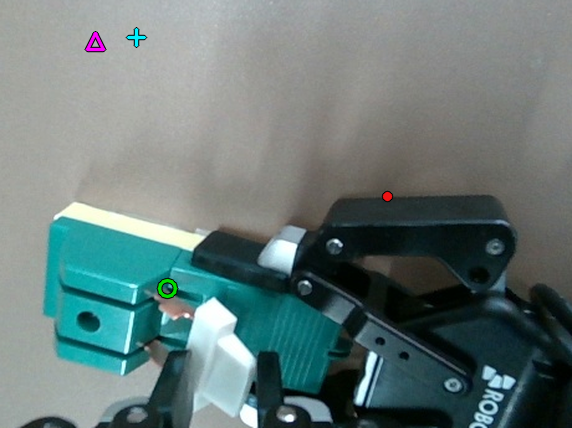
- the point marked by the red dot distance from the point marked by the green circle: 3.6 inches
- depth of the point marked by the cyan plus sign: 6.9 inches
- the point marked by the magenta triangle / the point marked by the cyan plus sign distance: 0.6 inches
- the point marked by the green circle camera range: 6.8 inches
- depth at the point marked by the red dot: 7.5 inches
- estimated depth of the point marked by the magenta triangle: 6.9 inches
